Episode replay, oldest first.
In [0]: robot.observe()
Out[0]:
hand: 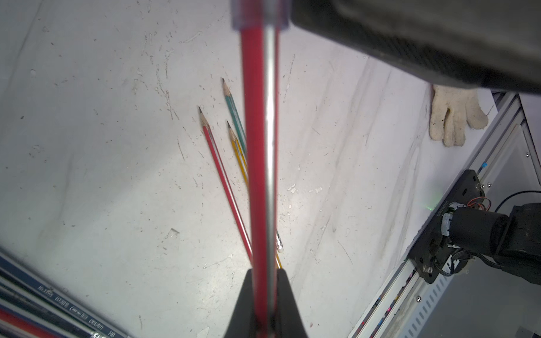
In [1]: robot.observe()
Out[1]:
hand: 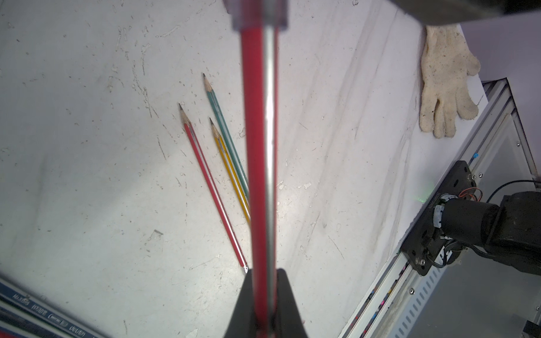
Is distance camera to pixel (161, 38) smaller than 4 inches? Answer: No
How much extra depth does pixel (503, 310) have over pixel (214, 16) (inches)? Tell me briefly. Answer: About 10.2 inches.
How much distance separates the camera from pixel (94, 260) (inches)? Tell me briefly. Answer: It's roughly 6.7 inches from the lens.
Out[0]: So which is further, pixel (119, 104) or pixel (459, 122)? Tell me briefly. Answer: Pixel (459, 122) is further away.
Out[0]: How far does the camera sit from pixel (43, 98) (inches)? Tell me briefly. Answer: It's 6.1 inches away.
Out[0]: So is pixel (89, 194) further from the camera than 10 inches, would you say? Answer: No
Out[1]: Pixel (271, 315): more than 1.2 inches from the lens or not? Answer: Yes
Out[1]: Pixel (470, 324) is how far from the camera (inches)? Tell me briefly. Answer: Around 16.0 inches.
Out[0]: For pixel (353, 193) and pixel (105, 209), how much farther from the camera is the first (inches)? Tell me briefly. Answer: by 4.0 inches
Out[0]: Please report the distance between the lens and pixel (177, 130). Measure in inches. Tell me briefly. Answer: It's roughly 7.5 inches from the lens.
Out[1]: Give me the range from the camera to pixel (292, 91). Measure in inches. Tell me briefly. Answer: Roughly 9.3 inches.
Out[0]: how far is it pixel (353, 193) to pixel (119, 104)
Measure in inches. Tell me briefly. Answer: It's about 11.0 inches.
